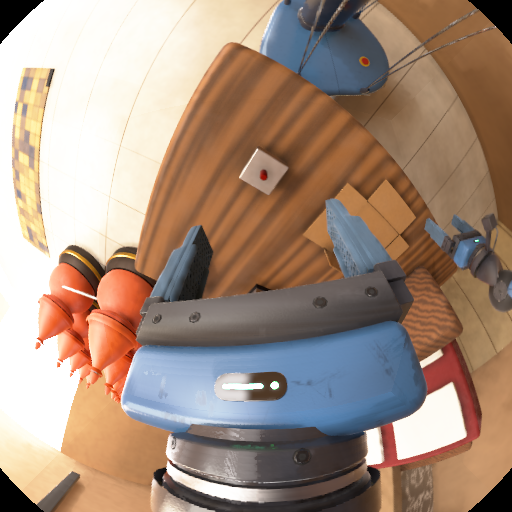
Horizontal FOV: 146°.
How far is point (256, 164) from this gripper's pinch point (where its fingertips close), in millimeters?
187

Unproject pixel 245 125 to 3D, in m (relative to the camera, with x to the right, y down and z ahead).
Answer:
(-0.017, -0.215, 0.282)

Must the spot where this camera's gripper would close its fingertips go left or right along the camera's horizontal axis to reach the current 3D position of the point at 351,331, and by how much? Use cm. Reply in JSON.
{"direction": "right", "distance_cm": 2.0}

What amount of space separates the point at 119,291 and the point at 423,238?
160.7 centimetres

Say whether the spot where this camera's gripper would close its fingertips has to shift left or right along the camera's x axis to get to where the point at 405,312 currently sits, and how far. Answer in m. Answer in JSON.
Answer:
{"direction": "right", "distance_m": 0.053}

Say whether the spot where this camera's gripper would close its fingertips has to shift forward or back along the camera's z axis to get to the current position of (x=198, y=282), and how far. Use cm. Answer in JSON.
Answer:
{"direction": "back", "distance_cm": 2.2}

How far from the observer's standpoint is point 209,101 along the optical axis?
0.253 meters

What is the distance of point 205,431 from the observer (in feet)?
0.110

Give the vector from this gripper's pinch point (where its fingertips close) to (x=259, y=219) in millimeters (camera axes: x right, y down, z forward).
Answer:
(0, -51, 243)

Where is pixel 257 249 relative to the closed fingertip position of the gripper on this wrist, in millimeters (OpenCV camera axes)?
(-4, 8, 290)

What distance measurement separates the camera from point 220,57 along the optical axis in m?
0.204

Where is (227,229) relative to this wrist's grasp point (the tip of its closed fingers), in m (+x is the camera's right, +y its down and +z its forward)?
(-0.067, -0.033, 0.260)

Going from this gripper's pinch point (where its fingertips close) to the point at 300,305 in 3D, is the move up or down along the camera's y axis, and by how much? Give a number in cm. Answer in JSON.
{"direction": "down", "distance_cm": 3.8}

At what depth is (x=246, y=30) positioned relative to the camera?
0.537m

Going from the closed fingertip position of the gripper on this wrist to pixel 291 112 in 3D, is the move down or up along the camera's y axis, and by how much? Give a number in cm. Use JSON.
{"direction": "up", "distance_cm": 21.1}

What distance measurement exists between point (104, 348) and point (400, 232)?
1.568 metres

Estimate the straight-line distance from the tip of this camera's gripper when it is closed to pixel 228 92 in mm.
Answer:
262

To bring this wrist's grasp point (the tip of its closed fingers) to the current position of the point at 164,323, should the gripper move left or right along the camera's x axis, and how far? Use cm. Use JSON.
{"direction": "left", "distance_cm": 4.2}

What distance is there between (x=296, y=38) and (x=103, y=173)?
1.373 m

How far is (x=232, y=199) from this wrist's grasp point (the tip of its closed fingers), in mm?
239
